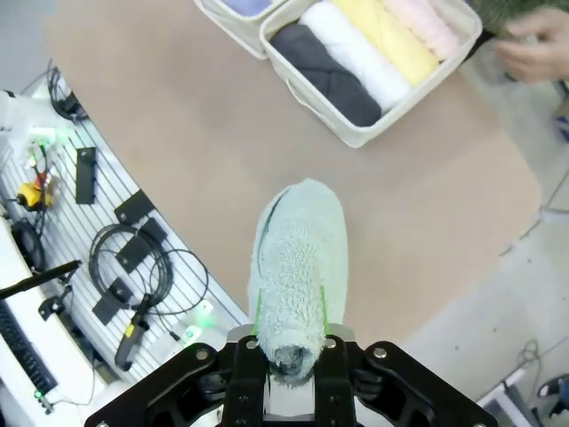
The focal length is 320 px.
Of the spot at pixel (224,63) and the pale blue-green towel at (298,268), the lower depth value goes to the pale blue-green towel at (298,268).
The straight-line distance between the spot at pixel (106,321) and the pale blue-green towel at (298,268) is 83.2 centimeters.
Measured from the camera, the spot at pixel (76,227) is 75.3 centimeters away.
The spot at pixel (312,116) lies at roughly 53.0 centimeters from the camera.
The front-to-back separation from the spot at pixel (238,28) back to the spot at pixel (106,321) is 31.6 centimeters.
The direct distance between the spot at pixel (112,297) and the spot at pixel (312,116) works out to 65.3 centimeters.
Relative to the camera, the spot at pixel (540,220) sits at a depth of 134.1 centimeters.
